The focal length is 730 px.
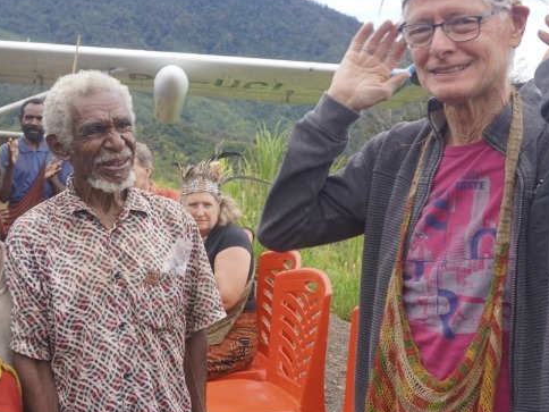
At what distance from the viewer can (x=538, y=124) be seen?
1512 millimetres

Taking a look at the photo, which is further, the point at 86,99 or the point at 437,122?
the point at 86,99

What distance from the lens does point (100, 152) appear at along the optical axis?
6.53ft

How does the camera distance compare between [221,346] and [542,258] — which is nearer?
[542,258]

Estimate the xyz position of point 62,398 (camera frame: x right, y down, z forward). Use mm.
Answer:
(-542, 492, 1871)

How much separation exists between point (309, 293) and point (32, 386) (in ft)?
5.22

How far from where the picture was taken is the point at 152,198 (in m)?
2.15

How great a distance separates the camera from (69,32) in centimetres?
7230

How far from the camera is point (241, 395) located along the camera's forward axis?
11.1 feet

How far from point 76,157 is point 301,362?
1682mm

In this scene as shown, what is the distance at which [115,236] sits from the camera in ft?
6.44

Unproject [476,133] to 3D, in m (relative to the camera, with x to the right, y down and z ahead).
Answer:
(0.44, -0.16, 1.60)

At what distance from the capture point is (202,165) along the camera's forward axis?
4074mm

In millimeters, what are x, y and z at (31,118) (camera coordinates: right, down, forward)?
(-2027, -726, 5954)

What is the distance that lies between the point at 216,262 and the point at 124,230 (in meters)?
1.62

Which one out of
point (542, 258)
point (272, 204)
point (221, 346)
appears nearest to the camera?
point (542, 258)

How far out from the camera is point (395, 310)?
5.10ft

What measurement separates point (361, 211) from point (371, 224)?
7 centimetres

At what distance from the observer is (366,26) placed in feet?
5.55

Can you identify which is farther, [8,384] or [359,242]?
[359,242]

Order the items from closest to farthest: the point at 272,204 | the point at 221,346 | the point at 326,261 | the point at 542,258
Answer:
the point at 542,258 < the point at 272,204 < the point at 221,346 < the point at 326,261

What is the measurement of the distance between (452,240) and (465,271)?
2.8 inches

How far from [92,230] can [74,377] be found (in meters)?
0.38
